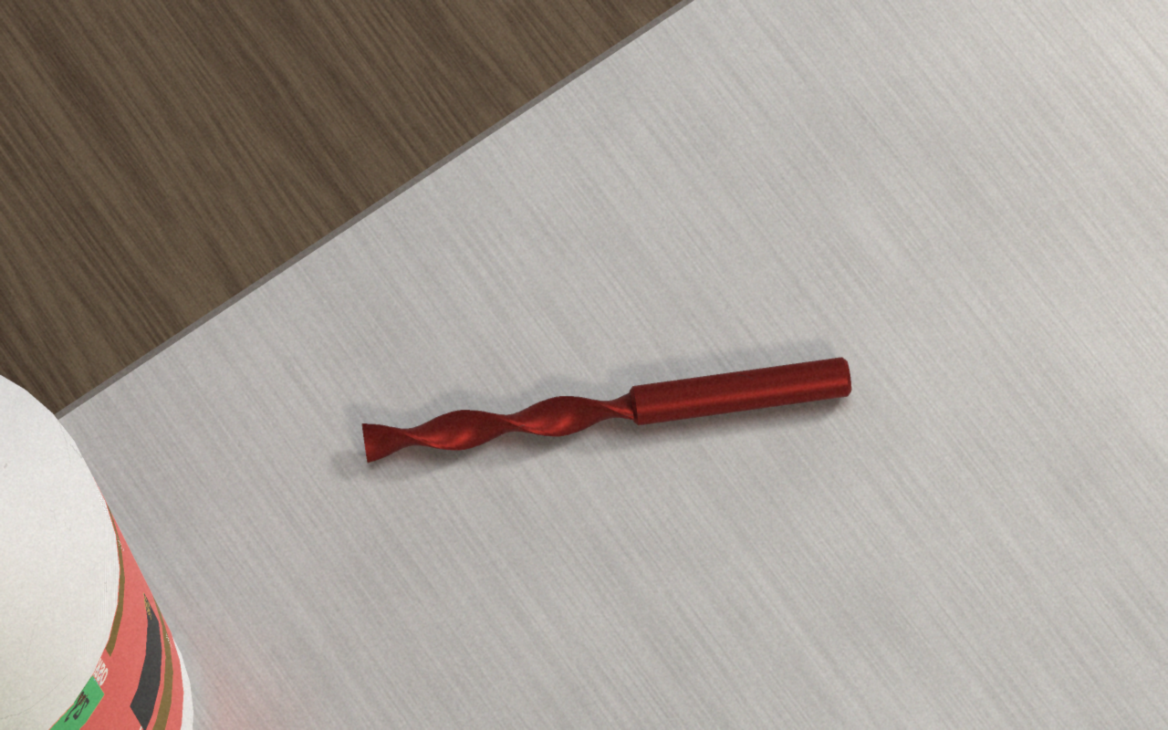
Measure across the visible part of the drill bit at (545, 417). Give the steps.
True size ≈ 8.7 cm
Edge pixels: (364, 443), (849, 376)
Size in the image = √((849 - 364)² + (443 - 376)²) = 490 px
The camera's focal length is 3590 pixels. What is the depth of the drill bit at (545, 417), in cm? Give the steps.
Distance = focal length · true size / size in the image = 3590 · 8.7 / 490 = 63.7 cm
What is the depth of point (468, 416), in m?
0.634
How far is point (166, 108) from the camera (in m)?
1.408
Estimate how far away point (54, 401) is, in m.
1.370
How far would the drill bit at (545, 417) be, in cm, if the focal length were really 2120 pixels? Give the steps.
Distance = focal length · true size / size in the image = 2120 · 8.7 / 490 = 37.6 cm
